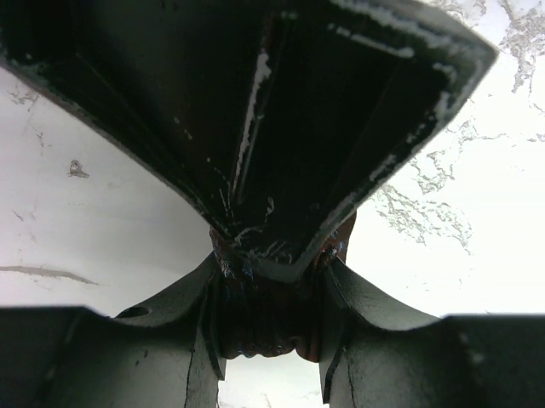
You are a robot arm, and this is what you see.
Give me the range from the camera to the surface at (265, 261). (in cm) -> The depth is 9.6 centimetres.
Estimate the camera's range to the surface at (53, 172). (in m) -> 0.147 metres.
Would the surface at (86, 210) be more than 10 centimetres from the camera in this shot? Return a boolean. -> True
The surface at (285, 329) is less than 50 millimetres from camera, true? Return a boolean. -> False
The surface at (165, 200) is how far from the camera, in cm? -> I'd say 15.4 centimetres.
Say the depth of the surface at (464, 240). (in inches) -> About 6.7 inches.
